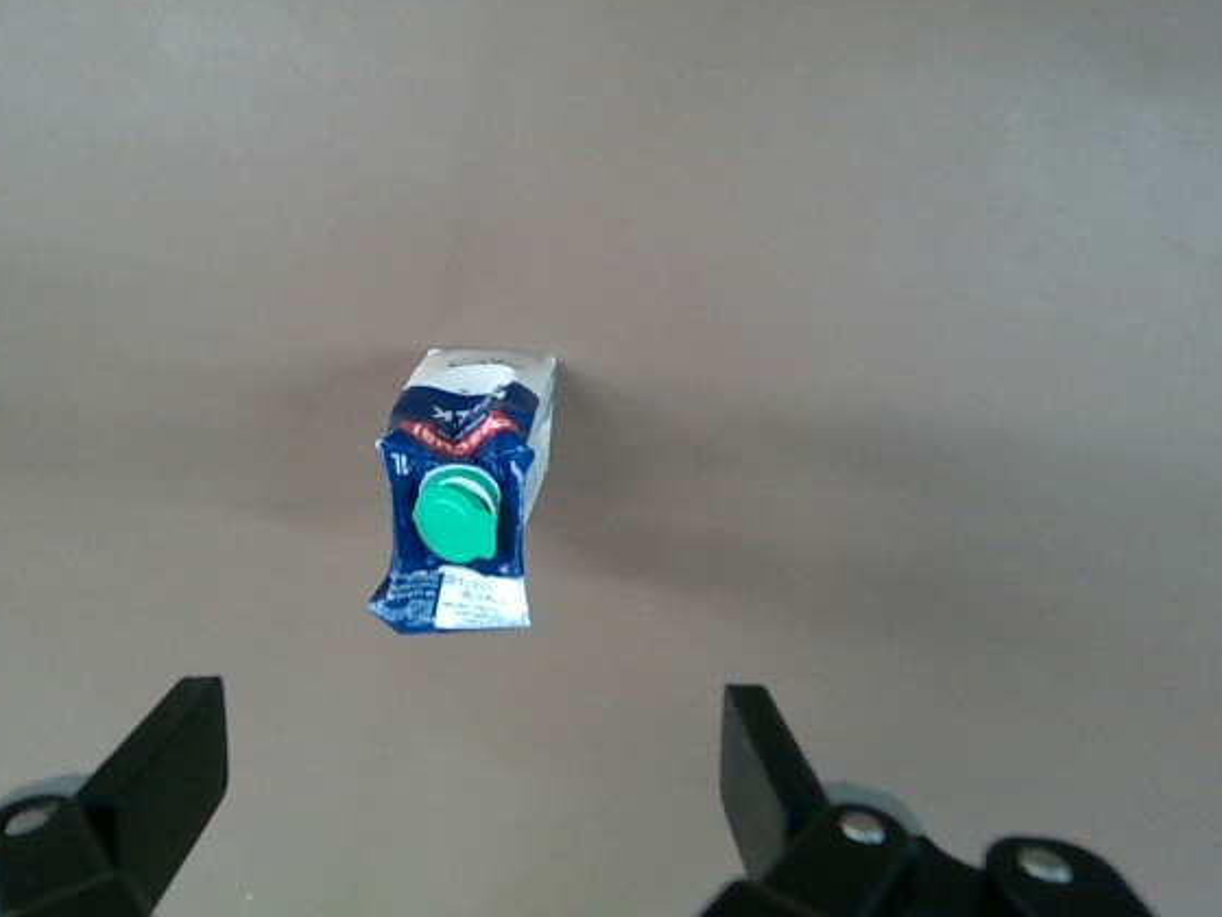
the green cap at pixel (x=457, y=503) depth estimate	30.0 cm
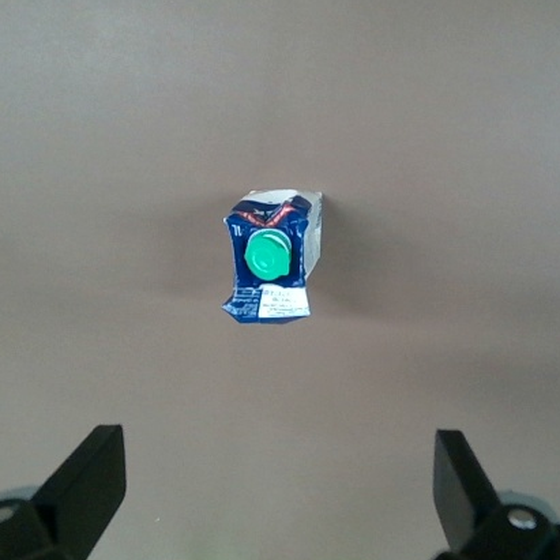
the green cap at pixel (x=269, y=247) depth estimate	35.7 cm
